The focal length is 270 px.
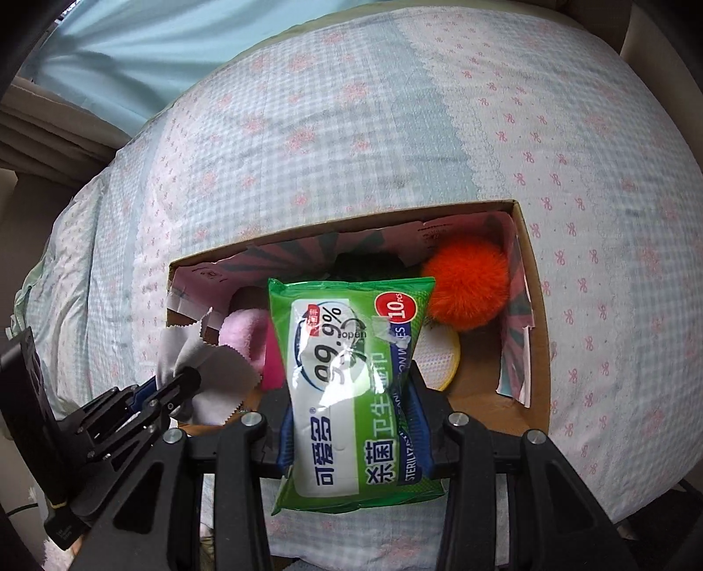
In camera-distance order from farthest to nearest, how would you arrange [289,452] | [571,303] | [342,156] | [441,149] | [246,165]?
[246,165] → [342,156] → [441,149] → [571,303] → [289,452]

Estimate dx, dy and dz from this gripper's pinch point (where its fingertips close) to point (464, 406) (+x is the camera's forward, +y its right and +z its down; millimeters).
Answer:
(74, 94, 54)

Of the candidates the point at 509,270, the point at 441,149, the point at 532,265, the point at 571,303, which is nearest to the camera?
the point at 532,265

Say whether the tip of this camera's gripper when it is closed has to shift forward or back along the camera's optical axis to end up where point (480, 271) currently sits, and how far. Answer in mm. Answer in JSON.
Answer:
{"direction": "forward", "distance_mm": 43}

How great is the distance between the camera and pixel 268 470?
66 mm

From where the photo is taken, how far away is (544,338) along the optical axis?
0.440ft

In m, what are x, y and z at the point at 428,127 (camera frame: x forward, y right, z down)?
(0.264, 0.091, -0.207)

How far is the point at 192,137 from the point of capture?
0.399m

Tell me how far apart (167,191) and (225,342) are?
0.375 meters

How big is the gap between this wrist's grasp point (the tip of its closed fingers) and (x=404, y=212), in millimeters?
108

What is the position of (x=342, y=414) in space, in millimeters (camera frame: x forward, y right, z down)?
(87, -4, 39)

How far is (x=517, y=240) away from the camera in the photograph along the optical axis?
151 millimetres

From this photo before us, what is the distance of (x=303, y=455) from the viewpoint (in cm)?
8.2

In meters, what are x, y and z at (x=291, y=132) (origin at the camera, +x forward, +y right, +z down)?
(0.320, -0.087, -0.237)

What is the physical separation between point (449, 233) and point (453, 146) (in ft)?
0.494

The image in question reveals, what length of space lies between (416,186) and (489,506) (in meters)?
0.284

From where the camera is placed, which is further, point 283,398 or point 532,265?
point 532,265

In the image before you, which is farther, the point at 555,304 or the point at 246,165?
the point at 246,165

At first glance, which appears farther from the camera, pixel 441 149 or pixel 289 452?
pixel 441 149

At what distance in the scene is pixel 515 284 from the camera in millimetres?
168

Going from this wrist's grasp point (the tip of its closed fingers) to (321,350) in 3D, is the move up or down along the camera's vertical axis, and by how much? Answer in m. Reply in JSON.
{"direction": "up", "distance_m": 0.019}

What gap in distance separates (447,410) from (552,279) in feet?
0.727

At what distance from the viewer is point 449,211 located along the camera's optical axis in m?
0.164

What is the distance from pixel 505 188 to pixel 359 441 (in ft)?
0.914

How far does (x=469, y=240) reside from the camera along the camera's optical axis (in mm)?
180

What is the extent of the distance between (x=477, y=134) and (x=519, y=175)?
7.0 cm

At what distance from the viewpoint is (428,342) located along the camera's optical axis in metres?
0.228
